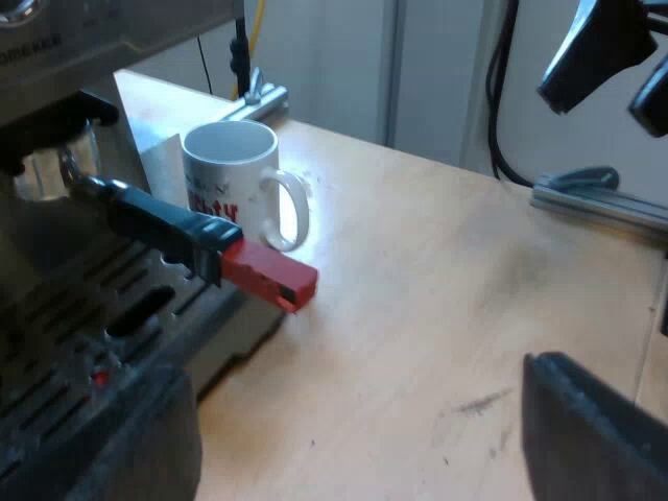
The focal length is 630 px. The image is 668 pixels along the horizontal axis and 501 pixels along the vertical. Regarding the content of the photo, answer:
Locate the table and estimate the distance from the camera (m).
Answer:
(449, 303), 0.523 m

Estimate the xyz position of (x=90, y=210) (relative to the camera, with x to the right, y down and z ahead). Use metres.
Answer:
(-0.138, -0.031, 0.348)

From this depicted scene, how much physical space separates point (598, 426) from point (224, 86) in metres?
1.37

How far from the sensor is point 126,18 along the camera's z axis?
0.29 metres

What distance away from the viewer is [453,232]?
23.87 inches

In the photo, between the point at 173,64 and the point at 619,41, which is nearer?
the point at 619,41

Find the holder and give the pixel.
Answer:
[47,167]

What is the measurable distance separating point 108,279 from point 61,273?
1.33 inches

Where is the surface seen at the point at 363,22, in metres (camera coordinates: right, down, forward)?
(0.041, -0.471, 1.227)

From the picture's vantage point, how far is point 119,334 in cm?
40.8

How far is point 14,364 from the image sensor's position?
1.245ft

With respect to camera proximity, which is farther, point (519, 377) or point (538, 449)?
point (519, 377)

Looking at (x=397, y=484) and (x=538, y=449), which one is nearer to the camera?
(x=538, y=449)

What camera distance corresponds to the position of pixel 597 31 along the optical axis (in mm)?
363

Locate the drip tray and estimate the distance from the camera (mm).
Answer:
(104, 313), 418 mm

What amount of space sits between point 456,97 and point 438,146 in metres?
0.12

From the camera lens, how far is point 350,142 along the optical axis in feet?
2.44

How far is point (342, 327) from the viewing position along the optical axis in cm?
49.6

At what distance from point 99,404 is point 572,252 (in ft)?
1.40

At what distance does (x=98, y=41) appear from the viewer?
28.2 cm

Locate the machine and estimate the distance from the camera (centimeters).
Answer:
(63, 63), 26.8 centimeters

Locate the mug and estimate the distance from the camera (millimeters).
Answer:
(235, 172), 505 millimeters
